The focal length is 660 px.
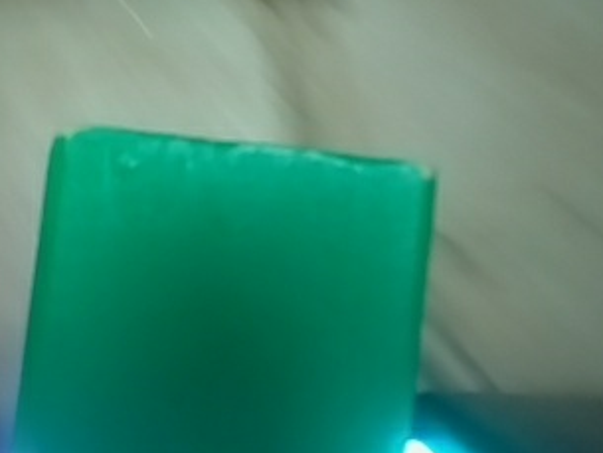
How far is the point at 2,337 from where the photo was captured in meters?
0.065

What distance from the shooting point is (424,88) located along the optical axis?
75 mm

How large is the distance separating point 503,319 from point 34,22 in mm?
61

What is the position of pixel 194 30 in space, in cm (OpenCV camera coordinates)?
(-1.1, -2.2, 7.1)

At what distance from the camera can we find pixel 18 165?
2.62 inches

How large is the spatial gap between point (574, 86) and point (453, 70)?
0.54 inches

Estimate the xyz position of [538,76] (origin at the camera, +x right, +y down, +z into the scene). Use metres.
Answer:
(0.026, -0.017, 0.078)

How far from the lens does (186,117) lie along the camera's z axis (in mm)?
70

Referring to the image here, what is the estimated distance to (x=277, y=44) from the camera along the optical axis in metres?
0.073

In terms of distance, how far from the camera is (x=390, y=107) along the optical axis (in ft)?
0.245

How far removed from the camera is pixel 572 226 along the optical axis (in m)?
0.077

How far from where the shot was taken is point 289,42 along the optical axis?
73 millimetres

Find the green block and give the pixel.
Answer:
[222, 418]
